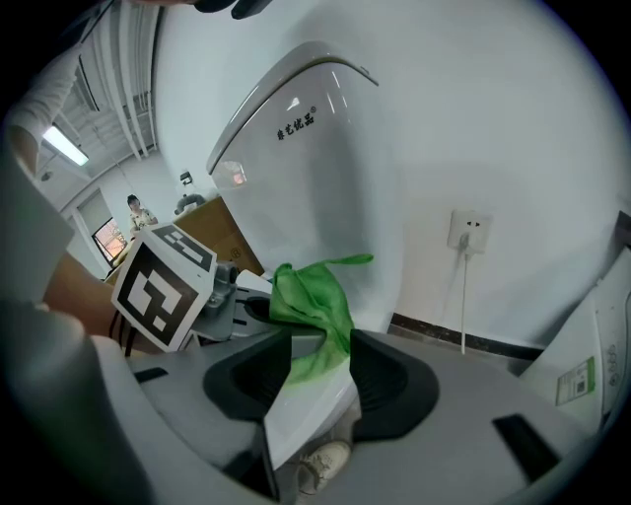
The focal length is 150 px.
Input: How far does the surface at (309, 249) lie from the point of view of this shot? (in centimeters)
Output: 21.2
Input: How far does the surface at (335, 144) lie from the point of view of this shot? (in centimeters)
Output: 10.4
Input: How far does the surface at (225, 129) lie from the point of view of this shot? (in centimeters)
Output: 15.4
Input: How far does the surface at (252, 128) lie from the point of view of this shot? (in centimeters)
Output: 13.3
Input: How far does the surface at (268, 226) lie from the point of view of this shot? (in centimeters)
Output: 24.7
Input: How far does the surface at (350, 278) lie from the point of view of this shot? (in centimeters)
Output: 19.6
